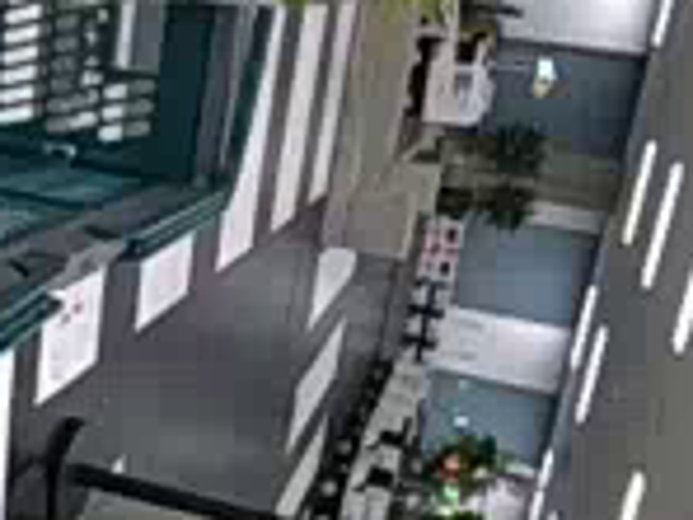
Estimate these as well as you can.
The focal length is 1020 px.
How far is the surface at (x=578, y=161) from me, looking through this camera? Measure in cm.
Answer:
Approx. 1456.5 centimeters.
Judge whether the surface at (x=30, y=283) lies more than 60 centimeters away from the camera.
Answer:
No.
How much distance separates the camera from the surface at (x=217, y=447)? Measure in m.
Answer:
Approx. 4.953 meters.
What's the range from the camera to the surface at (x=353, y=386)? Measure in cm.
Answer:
Approx. 1093.8 centimeters.
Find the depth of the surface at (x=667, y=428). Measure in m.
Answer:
Approx. 8.334 meters.
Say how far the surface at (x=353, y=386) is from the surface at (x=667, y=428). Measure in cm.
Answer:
Approx. 351.3 centimeters.
